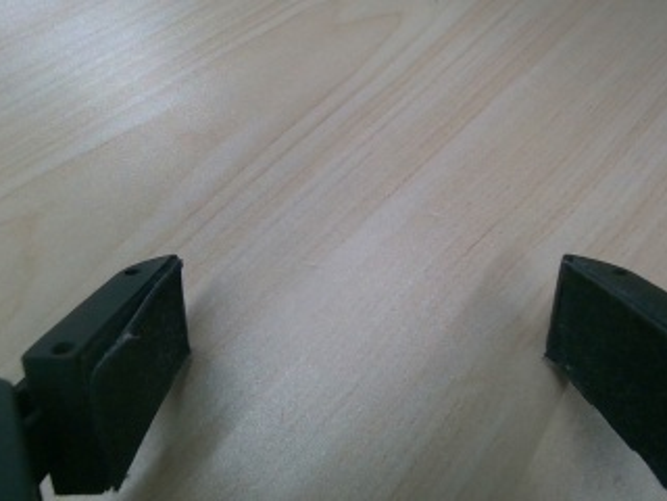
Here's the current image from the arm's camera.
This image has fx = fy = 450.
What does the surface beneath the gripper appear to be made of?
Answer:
It appears to be made of wood or a wood-effect laminate.
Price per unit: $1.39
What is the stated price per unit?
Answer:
$1.39 per unit
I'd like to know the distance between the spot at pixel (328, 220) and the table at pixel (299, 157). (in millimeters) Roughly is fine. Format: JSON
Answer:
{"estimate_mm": 23}
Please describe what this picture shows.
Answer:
The picture shows two dark gripper fingers, one at each side, over an otherwise empty, pale surface with a wood-grain pattern.
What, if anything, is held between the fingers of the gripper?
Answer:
The gripper is not holding anything between its fingers.
